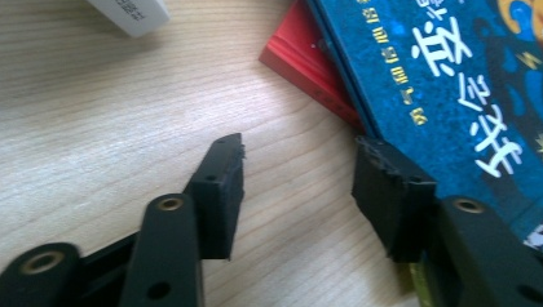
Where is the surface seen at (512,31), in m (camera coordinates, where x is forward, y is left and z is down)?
(0.156, -0.135, -0.068)

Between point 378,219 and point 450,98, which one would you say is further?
point 450,98

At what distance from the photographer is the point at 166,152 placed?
0.10 m

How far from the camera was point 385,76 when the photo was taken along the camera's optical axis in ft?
0.39

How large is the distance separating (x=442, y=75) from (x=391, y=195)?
0.09 metres

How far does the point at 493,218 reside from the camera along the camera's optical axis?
6.3 centimetres

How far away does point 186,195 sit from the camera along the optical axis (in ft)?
0.24

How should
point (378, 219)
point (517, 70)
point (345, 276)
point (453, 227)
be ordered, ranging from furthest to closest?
point (517, 70) → point (345, 276) → point (378, 219) → point (453, 227)

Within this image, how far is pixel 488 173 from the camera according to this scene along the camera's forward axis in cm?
12.2

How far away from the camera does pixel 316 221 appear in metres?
0.12

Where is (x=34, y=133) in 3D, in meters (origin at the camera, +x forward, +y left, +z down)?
(0.088, 0.075, -0.006)

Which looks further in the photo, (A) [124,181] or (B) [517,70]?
(B) [517,70]

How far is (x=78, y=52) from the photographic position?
9.8 cm

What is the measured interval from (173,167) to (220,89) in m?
0.04

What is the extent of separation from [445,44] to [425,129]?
4.9cm

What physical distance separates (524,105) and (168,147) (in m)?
0.17

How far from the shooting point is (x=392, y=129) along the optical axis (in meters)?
0.10

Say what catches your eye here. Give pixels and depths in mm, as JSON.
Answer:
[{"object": "red book", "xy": [308, 59], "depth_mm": 122}]
